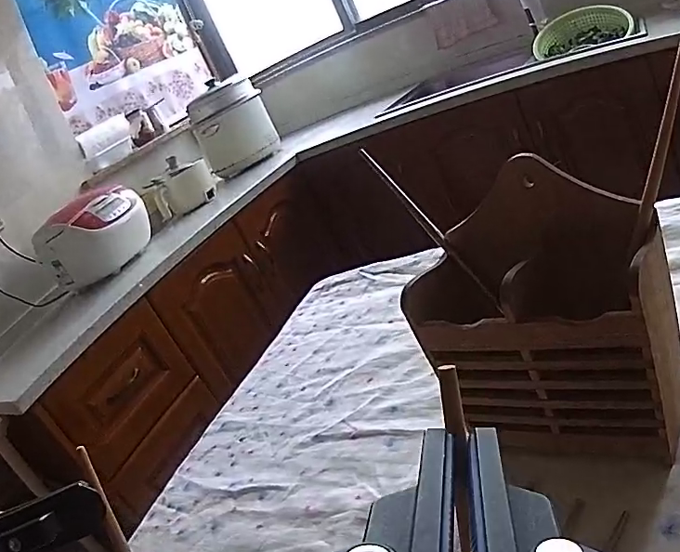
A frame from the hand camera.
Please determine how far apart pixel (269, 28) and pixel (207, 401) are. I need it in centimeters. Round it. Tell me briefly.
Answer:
The real-world distance between pixel (269, 28) and pixel (207, 401) is approximately 175 centimeters.
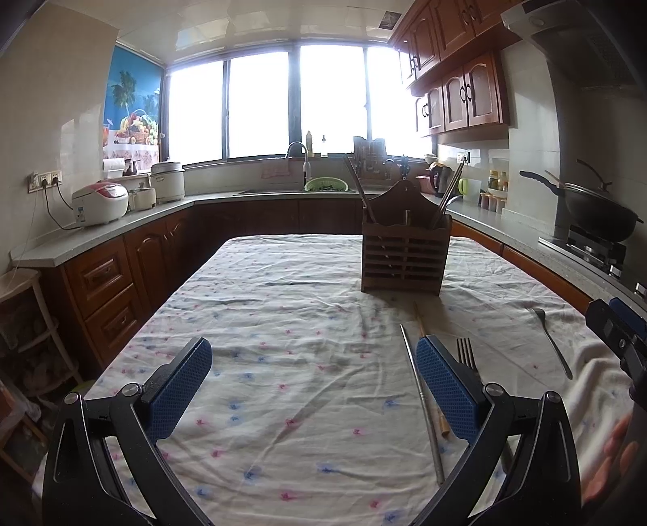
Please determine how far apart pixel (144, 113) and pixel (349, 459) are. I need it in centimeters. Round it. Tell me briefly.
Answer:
The real-world distance between pixel (144, 113) and pixel (349, 459) is approximately 259 centimeters.
